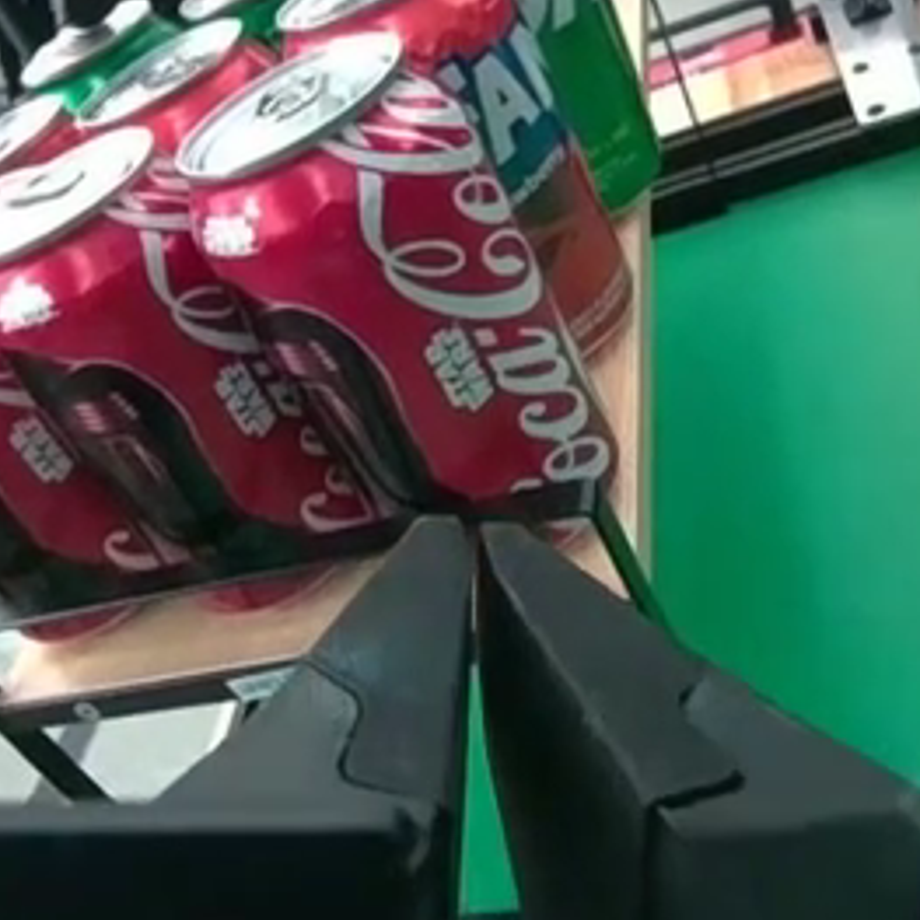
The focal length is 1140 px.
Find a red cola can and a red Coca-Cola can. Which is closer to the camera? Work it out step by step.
Red cola can: at (113, 320), depth ≈ 25.3 cm
Red Coca-Cola can: at (362, 236), depth ≈ 22.2 cm
Depths: 22.2 < 25.3
Answer: red Coca-Cola can
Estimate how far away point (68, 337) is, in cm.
25.4
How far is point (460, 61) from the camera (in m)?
0.28
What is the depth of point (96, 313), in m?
0.25
